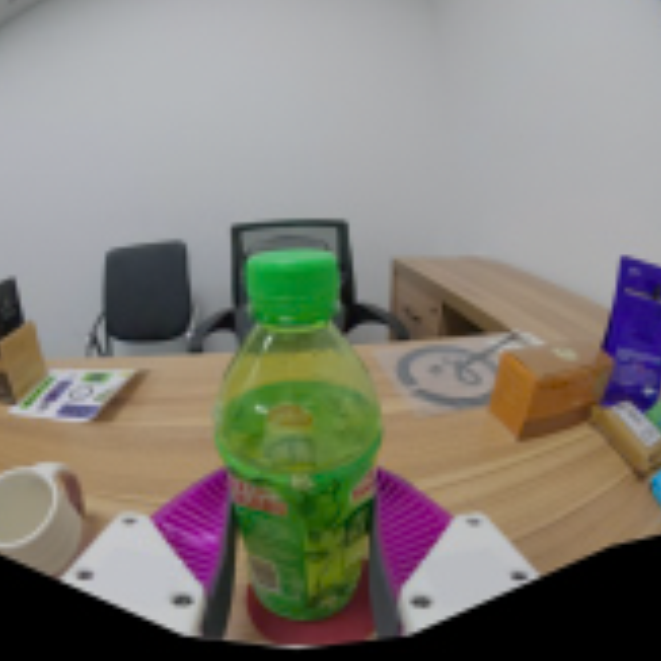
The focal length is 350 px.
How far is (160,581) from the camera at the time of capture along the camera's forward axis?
0.061 m

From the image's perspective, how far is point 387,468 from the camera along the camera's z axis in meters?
0.293

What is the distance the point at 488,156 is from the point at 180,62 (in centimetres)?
141.3

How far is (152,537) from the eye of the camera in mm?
79

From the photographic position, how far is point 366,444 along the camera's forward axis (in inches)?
4.10

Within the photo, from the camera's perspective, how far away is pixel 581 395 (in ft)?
1.008

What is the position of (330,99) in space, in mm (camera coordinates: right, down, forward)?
(23, -1028, 1337)

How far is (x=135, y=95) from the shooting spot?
3.768 ft

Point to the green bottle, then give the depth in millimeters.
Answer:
[302, 444], 97 millimeters

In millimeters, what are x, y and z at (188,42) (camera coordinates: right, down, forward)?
(-609, -1325, 1102)

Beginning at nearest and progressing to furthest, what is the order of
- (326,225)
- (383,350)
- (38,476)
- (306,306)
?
(306,306) < (38,476) < (383,350) < (326,225)

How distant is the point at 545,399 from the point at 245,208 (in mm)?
1422

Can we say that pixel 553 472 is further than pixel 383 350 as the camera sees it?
No

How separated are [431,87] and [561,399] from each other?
1.676 meters

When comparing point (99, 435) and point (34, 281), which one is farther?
point (34, 281)

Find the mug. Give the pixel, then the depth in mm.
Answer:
[30, 508], 147 mm

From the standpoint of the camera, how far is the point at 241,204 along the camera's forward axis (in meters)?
1.440

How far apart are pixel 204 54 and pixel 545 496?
1.810 meters

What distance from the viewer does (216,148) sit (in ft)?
4.363
